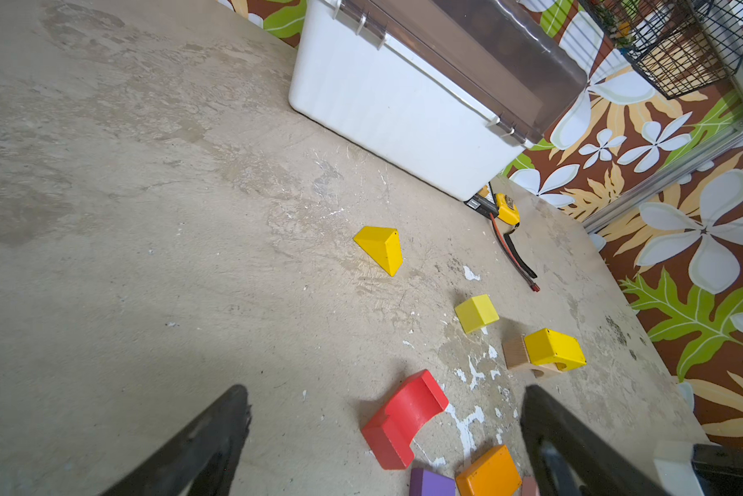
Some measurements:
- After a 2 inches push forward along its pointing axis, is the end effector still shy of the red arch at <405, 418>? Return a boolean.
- True
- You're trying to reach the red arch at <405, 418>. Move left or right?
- Right
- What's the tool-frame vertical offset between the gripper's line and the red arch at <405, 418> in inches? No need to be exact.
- 5 inches down
